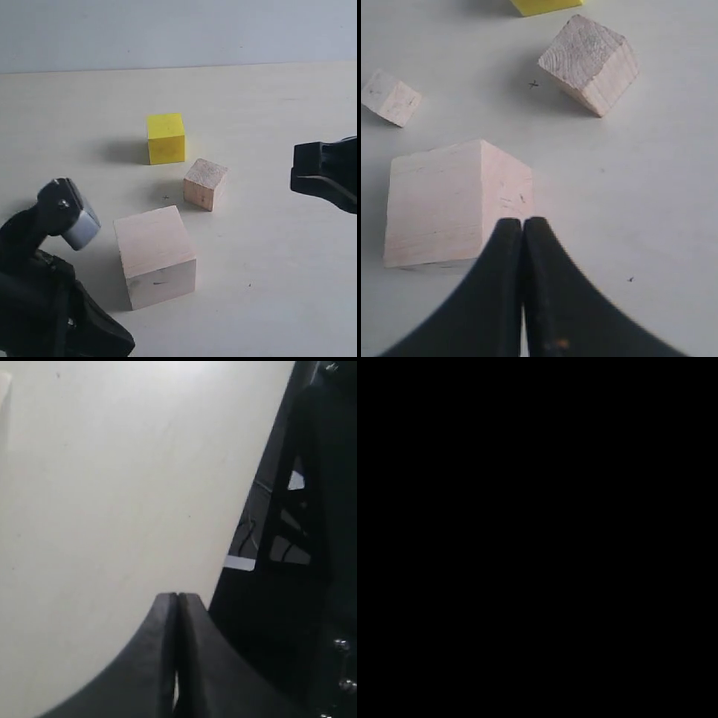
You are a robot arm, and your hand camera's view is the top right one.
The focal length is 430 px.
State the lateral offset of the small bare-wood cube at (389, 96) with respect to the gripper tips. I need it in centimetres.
12.1cm to the left
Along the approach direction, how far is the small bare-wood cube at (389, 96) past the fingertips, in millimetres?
303mm
